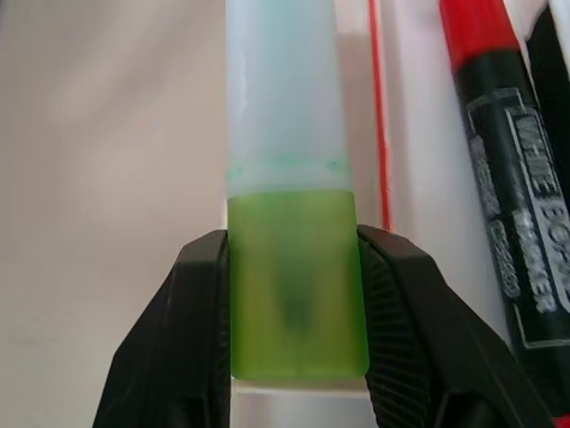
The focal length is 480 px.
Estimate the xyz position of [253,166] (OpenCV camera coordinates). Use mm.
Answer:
(-6, -9, 94)

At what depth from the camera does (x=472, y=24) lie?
0.458 feet

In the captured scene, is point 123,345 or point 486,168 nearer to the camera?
point 123,345

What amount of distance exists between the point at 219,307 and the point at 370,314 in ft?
0.10

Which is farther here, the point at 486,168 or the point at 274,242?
the point at 486,168

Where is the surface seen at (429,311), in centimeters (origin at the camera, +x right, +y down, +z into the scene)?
(2.0, 1.4, 6.8)

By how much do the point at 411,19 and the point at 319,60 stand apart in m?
0.07

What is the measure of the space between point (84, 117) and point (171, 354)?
0.375ft

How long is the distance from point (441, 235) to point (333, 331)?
0.06 m

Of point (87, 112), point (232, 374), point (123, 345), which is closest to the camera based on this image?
point (123, 345)

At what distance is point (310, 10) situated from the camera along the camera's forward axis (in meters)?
0.10

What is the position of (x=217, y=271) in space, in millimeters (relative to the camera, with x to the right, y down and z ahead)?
(-11, 9, 77)

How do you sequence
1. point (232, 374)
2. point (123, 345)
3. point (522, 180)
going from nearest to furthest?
point (123, 345) → point (232, 374) → point (522, 180)

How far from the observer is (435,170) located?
0.14 metres

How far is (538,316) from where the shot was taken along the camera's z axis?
11.3 centimetres

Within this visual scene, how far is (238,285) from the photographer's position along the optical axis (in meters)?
0.09

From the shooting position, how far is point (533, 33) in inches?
5.80

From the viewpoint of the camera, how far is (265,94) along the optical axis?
0.10m

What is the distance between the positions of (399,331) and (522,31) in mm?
125

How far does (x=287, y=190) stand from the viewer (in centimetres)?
9.1

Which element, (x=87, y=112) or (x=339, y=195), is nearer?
(x=339, y=195)

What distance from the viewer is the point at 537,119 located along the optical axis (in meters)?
0.13

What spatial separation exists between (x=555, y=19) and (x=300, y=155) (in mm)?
103
